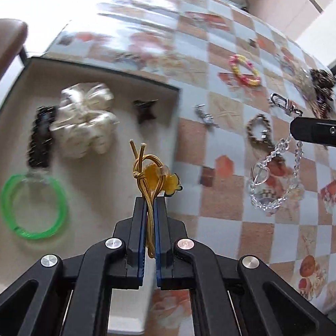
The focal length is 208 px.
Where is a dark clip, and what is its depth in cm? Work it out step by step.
Pixel: (145, 111)
Edge pixels: (144, 100), (145, 122)
Apparent span = sqrt((145 - 144)^2 + (122 - 100)^2) = 22 px
Actual span ≈ 2.6 cm
Depth = focal length * actual span / apparent span = 208 * 2.6 / 22 = 24.6 cm
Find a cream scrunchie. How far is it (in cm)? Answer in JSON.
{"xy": [83, 122], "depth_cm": 21.1}
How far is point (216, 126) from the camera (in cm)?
29.1
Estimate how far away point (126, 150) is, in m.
0.244
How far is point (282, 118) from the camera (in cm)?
33.6
